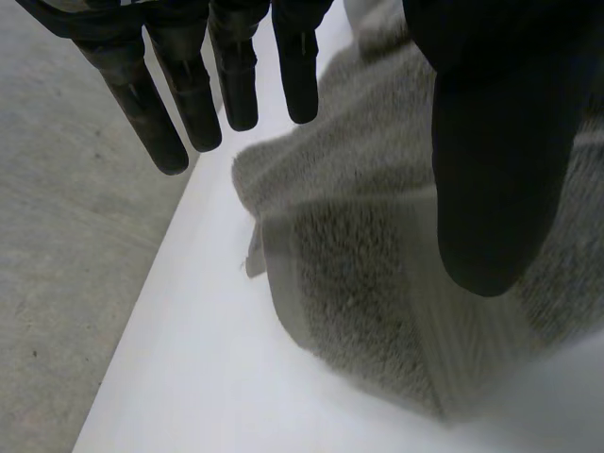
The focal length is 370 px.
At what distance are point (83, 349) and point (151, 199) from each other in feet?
0.86

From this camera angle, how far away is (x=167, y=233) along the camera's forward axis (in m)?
0.65

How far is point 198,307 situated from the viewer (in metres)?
0.41

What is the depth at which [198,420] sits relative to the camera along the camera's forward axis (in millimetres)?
310

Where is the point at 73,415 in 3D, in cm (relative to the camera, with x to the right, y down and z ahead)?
(-33.2, 27.0, 53.1)

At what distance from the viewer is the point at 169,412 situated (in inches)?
13.94

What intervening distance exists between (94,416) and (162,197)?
35.7cm

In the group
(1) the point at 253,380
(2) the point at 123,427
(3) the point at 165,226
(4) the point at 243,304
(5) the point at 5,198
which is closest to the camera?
(1) the point at 253,380

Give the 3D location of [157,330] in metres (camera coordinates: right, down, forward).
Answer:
(-0.188, 0.130, 0.475)

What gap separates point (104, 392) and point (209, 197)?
0.32 meters

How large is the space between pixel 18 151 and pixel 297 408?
0.57 m

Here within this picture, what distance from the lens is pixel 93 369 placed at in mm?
556

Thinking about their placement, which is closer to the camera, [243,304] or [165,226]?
[243,304]

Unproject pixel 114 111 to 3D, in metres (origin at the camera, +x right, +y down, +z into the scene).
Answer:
(-0.327, -0.205, 0.638)

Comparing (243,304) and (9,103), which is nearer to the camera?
(243,304)

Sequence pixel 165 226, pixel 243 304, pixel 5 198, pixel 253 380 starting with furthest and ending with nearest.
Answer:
1. pixel 165 226
2. pixel 5 198
3. pixel 243 304
4. pixel 253 380

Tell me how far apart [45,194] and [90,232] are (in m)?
0.08

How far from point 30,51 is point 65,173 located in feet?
0.65

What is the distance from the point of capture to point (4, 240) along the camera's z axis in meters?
0.52

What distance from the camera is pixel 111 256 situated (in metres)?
0.60

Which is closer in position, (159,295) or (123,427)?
(123,427)

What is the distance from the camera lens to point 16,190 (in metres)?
0.53

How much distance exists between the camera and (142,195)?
0.65 m
